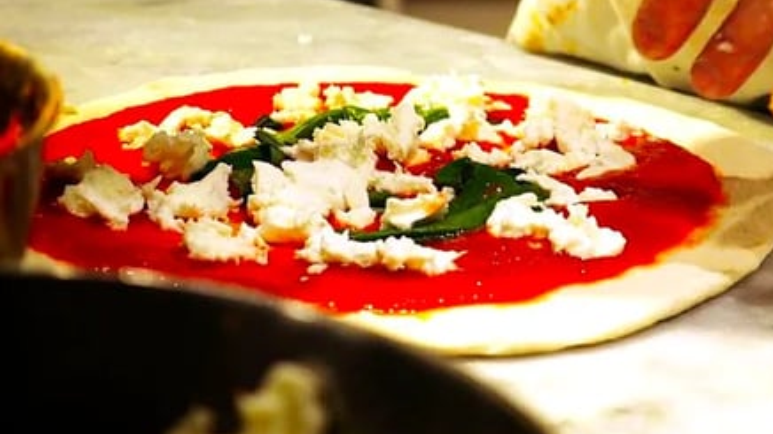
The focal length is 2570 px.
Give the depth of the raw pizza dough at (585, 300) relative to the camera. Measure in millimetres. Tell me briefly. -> 948 millimeters or so.
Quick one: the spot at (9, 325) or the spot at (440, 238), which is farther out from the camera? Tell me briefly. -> That's the spot at (440, 238).
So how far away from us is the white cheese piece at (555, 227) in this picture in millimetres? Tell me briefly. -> The camera is 1004 millimeters from the white cheese piece at (555, 227).
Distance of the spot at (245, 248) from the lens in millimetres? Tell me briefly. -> It's about 966 millimeters away.
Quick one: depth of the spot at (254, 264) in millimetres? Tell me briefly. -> Looks like 965 millimeters.
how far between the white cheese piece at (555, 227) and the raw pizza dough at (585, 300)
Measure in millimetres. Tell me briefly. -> approx 62 millimeters
